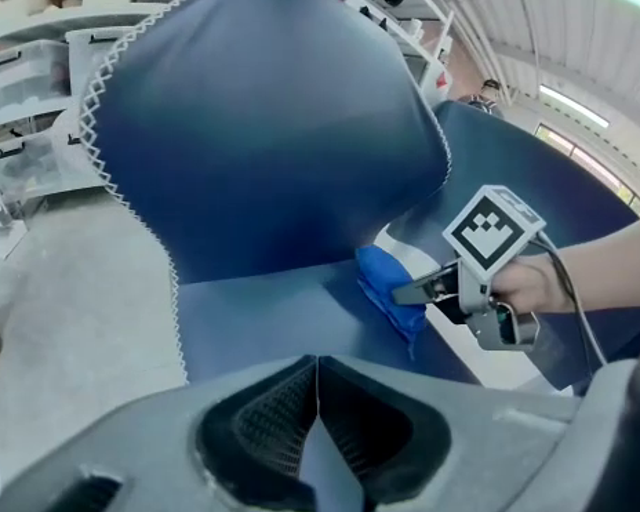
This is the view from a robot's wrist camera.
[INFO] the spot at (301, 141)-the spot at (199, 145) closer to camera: the spot at (199, 145)
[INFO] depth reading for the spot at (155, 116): 0.111 m
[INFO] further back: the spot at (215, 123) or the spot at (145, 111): the spot at (215, 123)
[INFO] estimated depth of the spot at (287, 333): 0.252 m
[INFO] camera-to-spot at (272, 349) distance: 0.230 m
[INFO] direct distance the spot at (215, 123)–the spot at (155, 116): 0.051 m
